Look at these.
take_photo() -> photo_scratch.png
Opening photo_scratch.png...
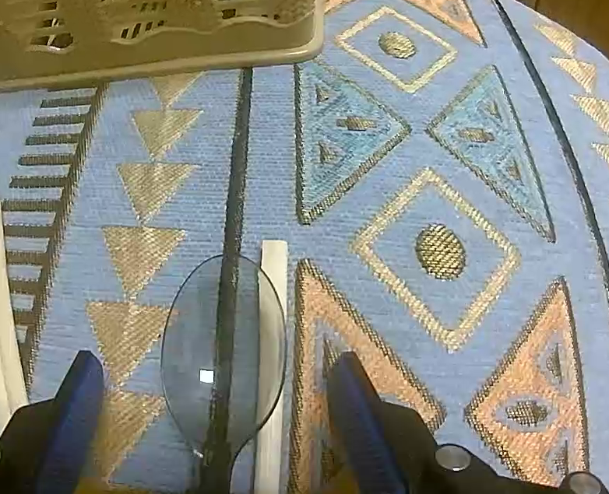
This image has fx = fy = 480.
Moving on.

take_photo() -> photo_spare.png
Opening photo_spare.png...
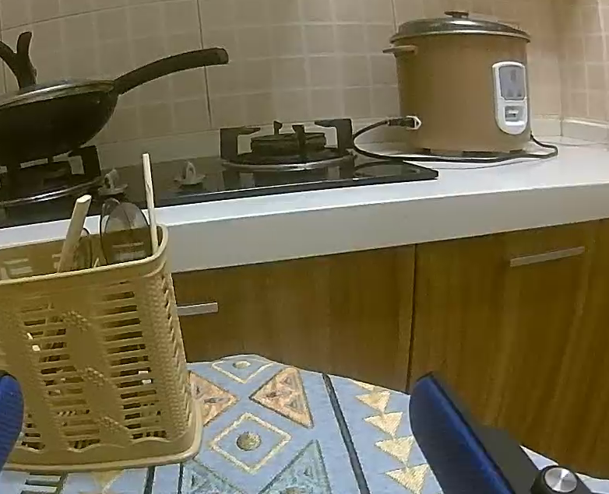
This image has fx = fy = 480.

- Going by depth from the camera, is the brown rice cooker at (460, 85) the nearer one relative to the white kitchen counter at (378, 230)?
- No
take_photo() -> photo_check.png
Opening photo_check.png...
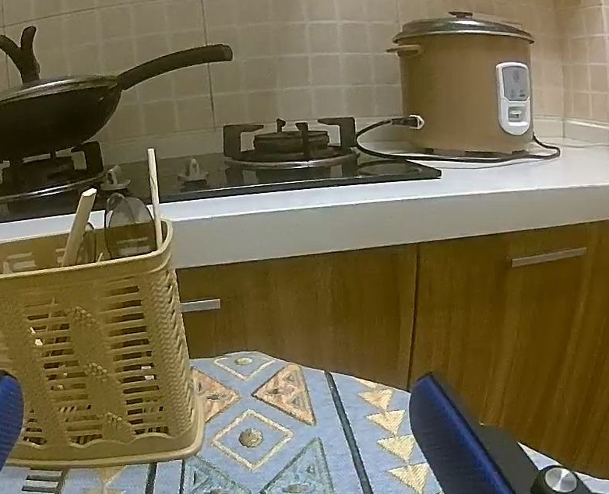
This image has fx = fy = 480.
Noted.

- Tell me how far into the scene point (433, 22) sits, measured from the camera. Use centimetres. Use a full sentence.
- Seen from the camera, point (433, 22) lies at a depth of 75 cm.
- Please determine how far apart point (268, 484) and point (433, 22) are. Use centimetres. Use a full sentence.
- In the real scene, point (268, 484) and point (433, 22) are separated by 76 cm, point to point.
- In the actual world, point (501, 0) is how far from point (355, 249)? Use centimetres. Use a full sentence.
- Point (501, 0) and point (355, 249) are 96 cm apart.
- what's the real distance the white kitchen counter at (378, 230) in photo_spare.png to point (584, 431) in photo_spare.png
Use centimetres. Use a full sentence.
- The vector from the white kitchen counter at (378, 230) in photo_spare.png to point (584, 431) in photo_spare.png has a length of 63 cm.
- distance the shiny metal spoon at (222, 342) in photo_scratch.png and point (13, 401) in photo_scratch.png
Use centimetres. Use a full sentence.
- distance from the shiny metal spoon at (222, 342) in photo_scratch.png to point (13, 401) in photo_scratch.png is roughly 7 cm
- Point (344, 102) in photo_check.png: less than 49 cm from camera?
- No
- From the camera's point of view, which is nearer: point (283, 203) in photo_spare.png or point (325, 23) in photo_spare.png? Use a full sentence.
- For point (283, 203) in photo_spare.png versus point (325, 23) in photo_spare.png, closer to the camera is point (283, 203) in photo_spare.png.
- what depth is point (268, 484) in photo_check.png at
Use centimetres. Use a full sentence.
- The estimated depth of point (268, 484) in photo_check.png from the camera is 26 cm.
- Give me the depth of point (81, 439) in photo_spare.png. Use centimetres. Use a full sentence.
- The distance from the camera to point (81, 439) in photo_spare.png is 26 cm.
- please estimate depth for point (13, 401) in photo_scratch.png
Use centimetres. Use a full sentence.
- Judging by eye, point (13, 401) in photo_scratch.png is 12 cm from the camera.
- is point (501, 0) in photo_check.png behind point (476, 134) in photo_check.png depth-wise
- Yes
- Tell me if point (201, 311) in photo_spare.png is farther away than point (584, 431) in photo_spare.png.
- No
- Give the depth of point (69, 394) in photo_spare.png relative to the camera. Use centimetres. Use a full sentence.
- Point (69, 394) in photo_spare.png is at a depth of 25 cm.
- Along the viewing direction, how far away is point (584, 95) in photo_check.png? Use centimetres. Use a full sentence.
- The camera sees point (584, 95) in photo_check.png at a depth of 109 cm.
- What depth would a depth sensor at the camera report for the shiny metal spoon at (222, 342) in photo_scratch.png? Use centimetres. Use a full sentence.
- From the lens, the shiny metal spoon at (222, 342) in photo_scratch.png is about 13 cm away.
